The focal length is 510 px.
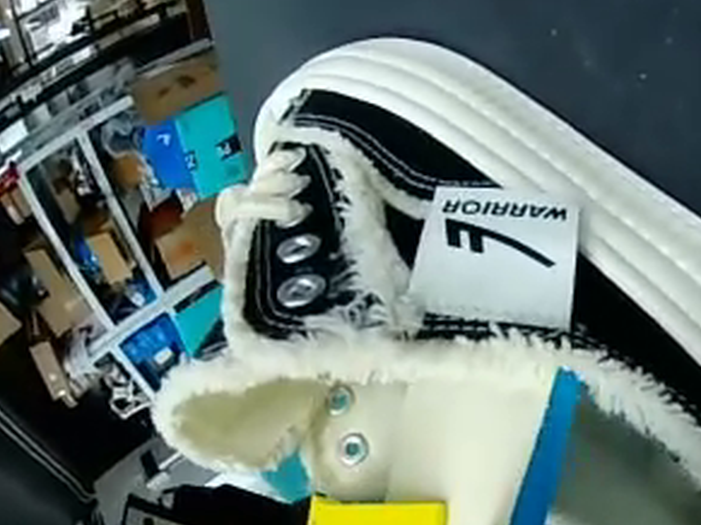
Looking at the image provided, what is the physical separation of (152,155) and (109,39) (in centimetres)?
124.6

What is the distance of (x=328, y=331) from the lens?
4.03 inches

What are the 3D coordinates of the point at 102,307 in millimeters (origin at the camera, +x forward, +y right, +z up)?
(2601, -1406, -173)

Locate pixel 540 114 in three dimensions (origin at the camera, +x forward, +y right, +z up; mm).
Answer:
(135, 52, 44)

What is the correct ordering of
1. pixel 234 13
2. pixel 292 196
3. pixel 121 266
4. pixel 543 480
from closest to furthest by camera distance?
1. pixel 543 480
2. pixel 292 196
3. pixel 234 13
4. pixel 121 266

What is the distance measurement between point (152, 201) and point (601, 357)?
2.963 m

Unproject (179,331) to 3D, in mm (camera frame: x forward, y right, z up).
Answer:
(2853, -1018, -354)

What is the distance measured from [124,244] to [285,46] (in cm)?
252.3

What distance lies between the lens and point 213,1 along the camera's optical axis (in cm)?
40.2

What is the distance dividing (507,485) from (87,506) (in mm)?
4113

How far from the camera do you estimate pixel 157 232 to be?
8.879 feet

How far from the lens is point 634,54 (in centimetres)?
10.2

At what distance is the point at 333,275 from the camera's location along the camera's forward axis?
11.7 centimetres

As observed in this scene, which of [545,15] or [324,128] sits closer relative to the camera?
[545,15]

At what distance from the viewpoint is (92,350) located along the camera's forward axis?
2644 mm

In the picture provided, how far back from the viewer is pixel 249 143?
0.491m

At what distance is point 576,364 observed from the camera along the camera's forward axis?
86 mm

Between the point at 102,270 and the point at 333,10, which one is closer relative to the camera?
the point at 333,10

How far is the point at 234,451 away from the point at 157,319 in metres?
2.944

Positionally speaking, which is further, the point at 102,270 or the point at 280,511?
the point at 102,270

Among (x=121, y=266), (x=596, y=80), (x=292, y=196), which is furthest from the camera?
(x=121, y=266)

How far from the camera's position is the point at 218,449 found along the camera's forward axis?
13.8cm

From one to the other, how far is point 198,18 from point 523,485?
197.3 cm
